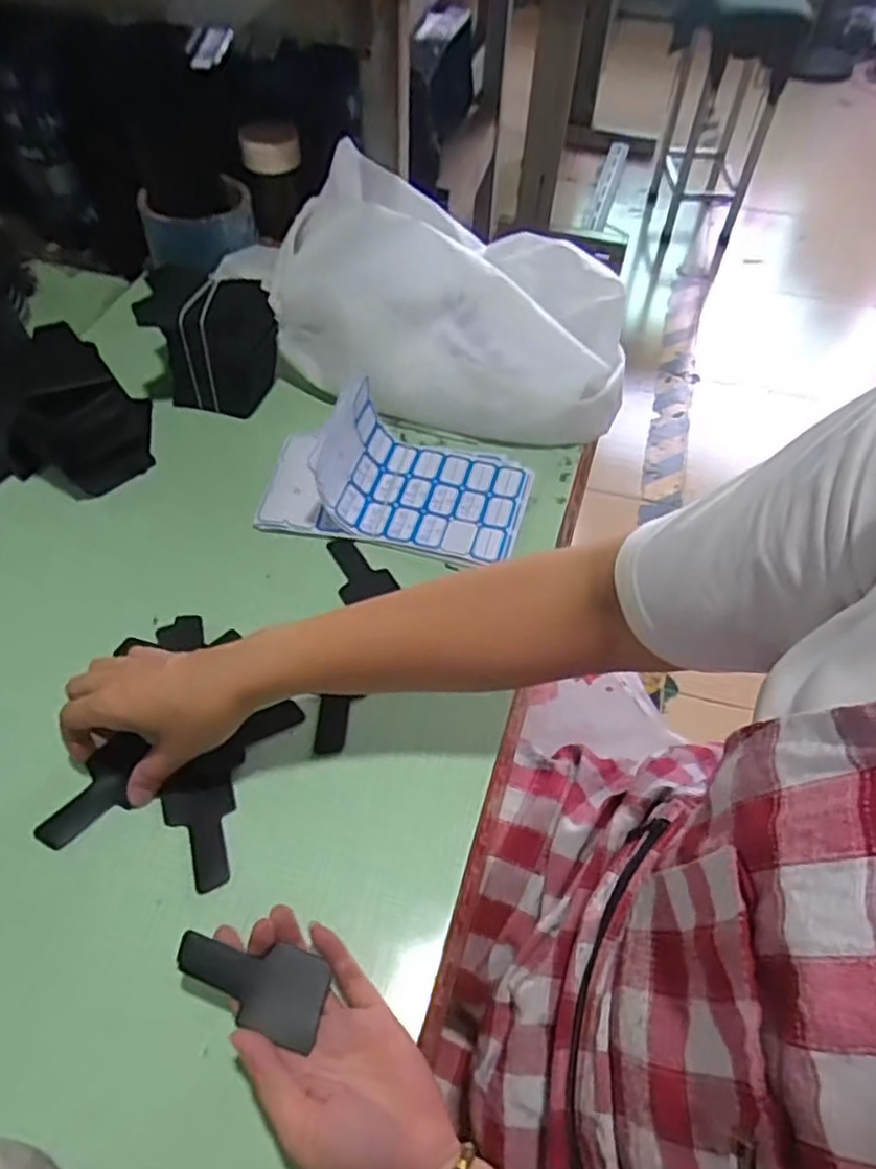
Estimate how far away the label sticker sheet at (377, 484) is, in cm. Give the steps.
Opposite edges: (280, 454), (529, 499)
Physical size ≈ 21.1 cm
Apparent size = √((529 − 280)² + (499 − 454)²) = 253 px
Focal length ≈ 730 px
Distance = focal length × physical size ÷ apparent size = 730 × 21.1 ÷ 253 = 60.9 cm
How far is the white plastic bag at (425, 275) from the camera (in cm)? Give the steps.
Opposite edges: (281, 245), (620, 402)
Physical size ≈ 34.4 cm
Apparent size = √((620 − 281)² + (402 − 245)²) = 374 px
Distance = focal length × physical size ÷ apparent size = 730 × 34.4 ÷ 374 = 67.1 cm
